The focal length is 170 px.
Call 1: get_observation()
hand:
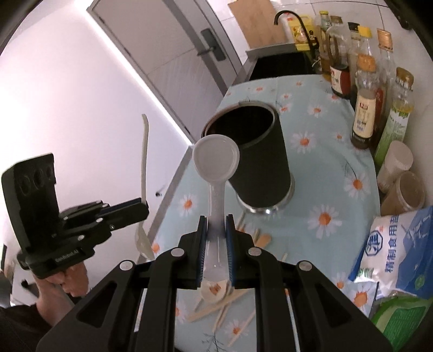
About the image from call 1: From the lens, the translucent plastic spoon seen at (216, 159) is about 4.8 inches away.
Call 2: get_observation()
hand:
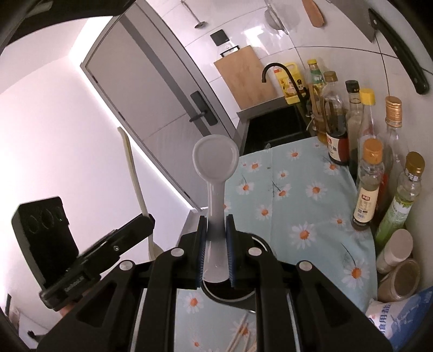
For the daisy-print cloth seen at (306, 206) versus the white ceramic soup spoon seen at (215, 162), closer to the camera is the white ceramic soup spoon.
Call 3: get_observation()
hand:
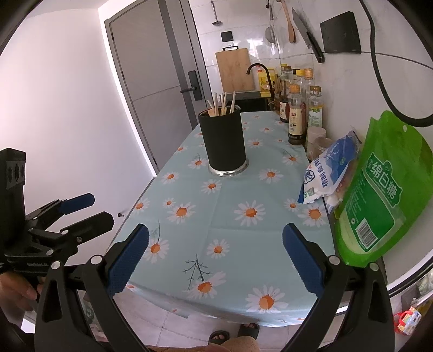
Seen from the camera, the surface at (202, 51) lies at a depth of 41.3 inches.
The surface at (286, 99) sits 23.9 inches from the camera.
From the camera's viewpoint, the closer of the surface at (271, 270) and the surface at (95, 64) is the surface at (271, 270).
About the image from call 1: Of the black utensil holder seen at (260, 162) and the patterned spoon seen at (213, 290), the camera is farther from the patterned spoon.
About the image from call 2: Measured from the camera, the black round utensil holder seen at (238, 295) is 6.3 inches away.
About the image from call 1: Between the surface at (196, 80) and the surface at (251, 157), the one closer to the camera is the surface at (251, 157).
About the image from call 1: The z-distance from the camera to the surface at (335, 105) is 13.5 inches.
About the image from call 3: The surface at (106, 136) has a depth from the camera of 52.4 inches.
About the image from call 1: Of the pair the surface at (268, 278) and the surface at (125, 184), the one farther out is the surface at (125, 184).
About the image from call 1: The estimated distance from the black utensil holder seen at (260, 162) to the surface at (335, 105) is 14.8 inches.
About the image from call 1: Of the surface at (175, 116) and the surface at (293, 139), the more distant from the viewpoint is the surface at (175, 116).
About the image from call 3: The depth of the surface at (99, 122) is 48.2 inches.
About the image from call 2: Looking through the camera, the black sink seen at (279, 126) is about 36.9 inches away.
